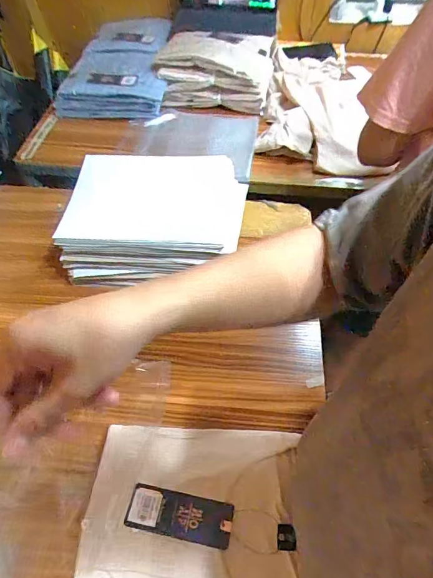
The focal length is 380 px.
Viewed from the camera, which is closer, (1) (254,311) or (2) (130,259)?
(1) (254,311)

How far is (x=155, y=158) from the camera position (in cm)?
66.3

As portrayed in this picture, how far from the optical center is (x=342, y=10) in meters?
1.16

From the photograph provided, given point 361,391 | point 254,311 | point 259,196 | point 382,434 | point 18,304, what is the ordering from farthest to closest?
point 259,196 > point 18,304 > point 254,311 > point 361,391 > point 382,434

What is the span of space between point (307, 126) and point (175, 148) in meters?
0.33

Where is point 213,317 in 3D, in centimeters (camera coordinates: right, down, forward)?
(-0.3, 2.5, 33.1)

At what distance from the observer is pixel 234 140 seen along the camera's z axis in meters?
0.94

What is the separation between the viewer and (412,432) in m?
0.23

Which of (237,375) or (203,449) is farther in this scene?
(237,375)

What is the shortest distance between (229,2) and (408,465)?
1.21 meters

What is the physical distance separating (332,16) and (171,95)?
0.61 metres

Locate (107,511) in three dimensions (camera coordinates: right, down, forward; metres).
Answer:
(-0.124, 0.252, 0.428)

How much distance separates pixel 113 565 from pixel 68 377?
272mm

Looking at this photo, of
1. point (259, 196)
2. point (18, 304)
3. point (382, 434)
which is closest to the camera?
point (382, 434)

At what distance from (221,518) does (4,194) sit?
0.71 meters

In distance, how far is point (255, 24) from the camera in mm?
1076

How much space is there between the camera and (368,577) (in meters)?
0.26

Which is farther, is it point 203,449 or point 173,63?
point 173,63

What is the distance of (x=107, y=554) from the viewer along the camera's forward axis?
0.41 meters

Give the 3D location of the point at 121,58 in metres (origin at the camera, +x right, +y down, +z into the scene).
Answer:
(-0.231, -0.559, 0.915)

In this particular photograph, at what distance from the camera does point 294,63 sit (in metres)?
1.00

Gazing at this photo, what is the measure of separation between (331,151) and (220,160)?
0.31 m

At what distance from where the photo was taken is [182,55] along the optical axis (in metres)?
0.88
